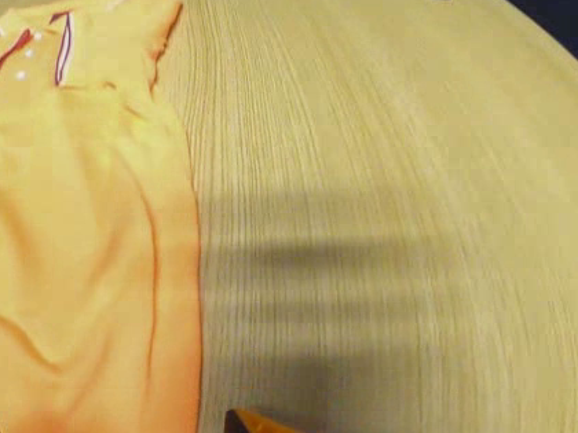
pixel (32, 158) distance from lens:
257 mm.
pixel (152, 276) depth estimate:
205 mm.
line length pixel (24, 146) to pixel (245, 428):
259 mm.
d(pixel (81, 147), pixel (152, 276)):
125 mm.
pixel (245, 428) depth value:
129 mm.
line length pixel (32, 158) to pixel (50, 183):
36 mm.
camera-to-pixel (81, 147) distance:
265 mm.
